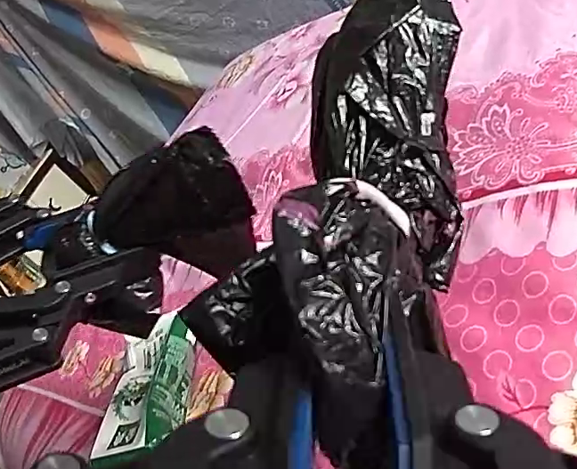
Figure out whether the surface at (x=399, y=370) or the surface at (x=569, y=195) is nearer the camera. surface at (x=399, y=370)
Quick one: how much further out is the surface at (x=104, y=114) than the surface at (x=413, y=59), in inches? 84.5
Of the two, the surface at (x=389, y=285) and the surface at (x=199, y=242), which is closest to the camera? surface at (x=389, y=285)
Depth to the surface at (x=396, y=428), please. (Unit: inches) 3.3
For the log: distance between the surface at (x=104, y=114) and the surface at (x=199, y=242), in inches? 88.3
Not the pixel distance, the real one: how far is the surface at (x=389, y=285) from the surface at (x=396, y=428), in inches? 1.3
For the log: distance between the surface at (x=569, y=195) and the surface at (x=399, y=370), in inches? 9.2
